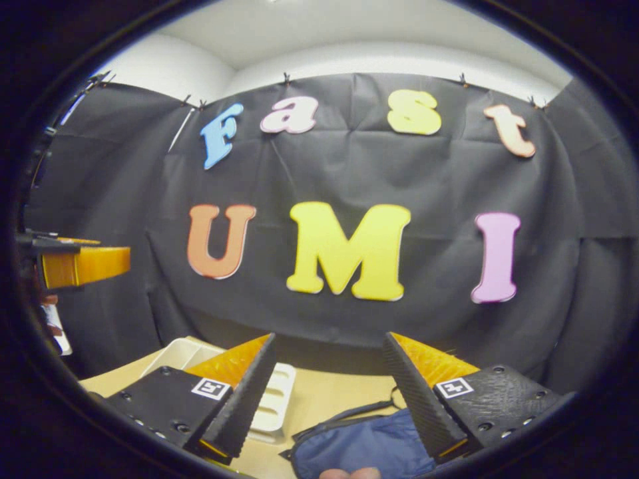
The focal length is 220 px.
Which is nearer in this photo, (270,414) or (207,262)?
(270,414)

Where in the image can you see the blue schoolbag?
(362, 446)

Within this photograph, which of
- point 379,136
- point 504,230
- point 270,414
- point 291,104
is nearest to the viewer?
point 270,414

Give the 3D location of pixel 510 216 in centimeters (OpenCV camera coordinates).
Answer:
(59.6, -10.4, 49.2)

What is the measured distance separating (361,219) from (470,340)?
56.8cm

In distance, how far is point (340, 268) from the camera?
2.097ft

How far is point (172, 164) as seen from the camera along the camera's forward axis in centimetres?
71.7

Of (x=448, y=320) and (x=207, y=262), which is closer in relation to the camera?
(x=448, y=320)

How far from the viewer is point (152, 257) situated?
0.68 meters

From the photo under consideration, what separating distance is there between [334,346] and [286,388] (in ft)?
0.91

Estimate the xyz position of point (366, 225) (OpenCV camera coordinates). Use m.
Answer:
(0.137, -0.048, 0.630)

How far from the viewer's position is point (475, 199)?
1.803 ft

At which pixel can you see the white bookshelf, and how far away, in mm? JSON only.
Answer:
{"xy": [277, 392], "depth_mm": 353}

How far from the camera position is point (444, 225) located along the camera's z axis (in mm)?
571

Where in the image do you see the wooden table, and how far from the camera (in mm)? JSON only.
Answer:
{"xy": [329, 396], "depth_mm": 527}

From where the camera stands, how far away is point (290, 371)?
1.364ft

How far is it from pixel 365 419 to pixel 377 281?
481 millimetres

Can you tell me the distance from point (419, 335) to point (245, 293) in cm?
58.1

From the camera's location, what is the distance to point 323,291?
64.7 cm

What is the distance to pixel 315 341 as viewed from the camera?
623mm
